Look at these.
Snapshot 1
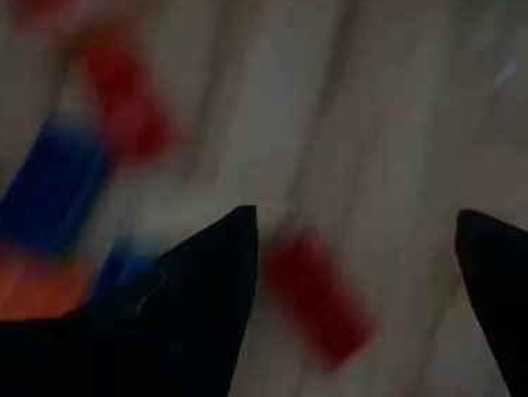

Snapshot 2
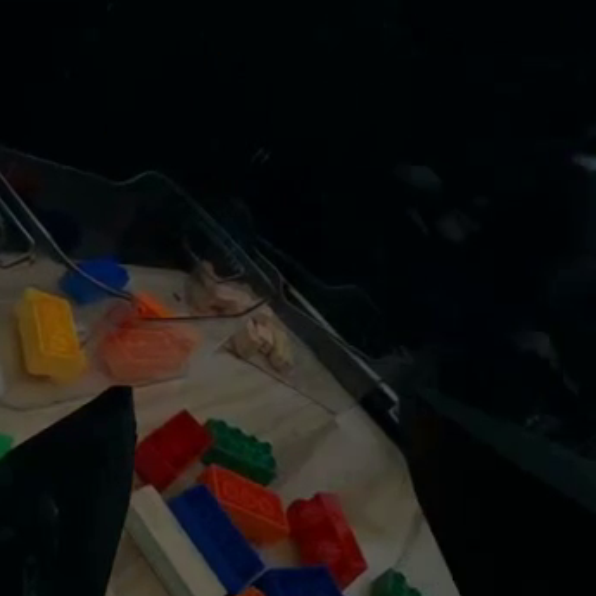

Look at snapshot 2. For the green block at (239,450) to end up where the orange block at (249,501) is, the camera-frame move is 0.6 centimetres to the right, 2.6 centimetres down and 4.2 centimetres back.
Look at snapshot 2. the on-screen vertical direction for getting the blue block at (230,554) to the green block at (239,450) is up
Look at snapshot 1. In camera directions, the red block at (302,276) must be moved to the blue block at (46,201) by 12.9 centimetres to the left, 4.4 centimetres up and 2.4 centimetres back.
